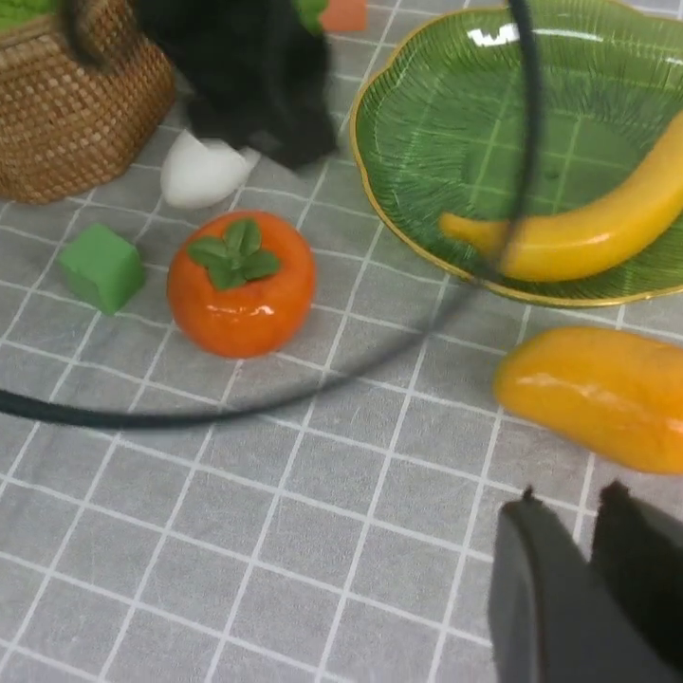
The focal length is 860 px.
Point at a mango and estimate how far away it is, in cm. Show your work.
Pixel: (633, 398)
Edge pixels: (608, 459), (657, 341)
Apparent size = √((657 - 608)² + (459 - 341)²) = 128 px
Physical size ≈ 6.1 cm
Depth = focal length × physical size / apparent size = 860 × 6.1 / 128 = 41.0 cm
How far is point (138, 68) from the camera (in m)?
0.56
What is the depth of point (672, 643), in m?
0.09
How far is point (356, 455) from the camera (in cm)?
45.8
